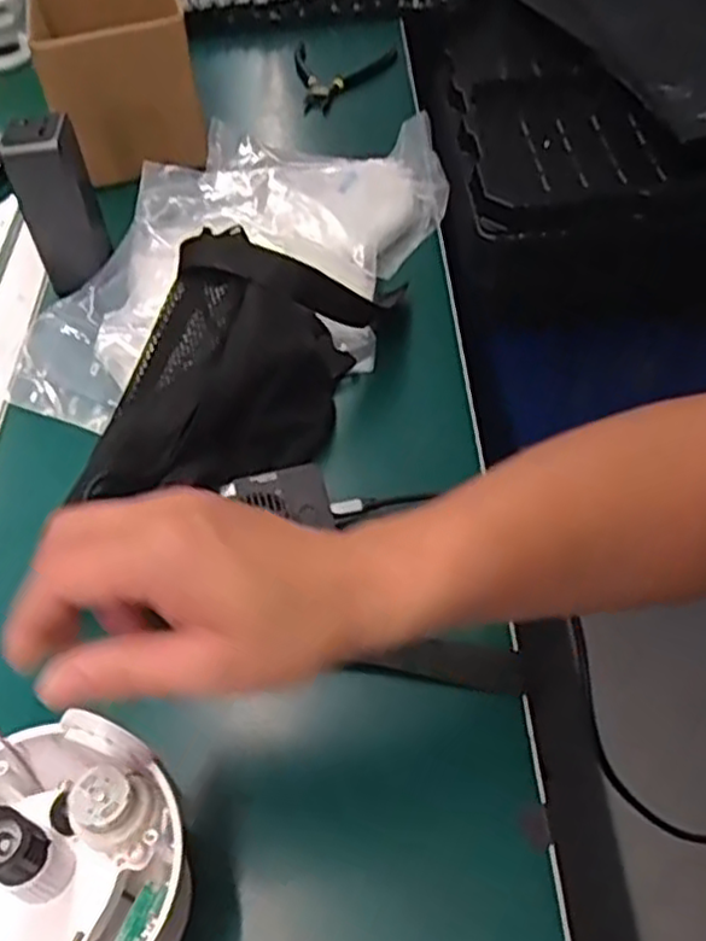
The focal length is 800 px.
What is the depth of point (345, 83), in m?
0.817
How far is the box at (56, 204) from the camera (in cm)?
62.0
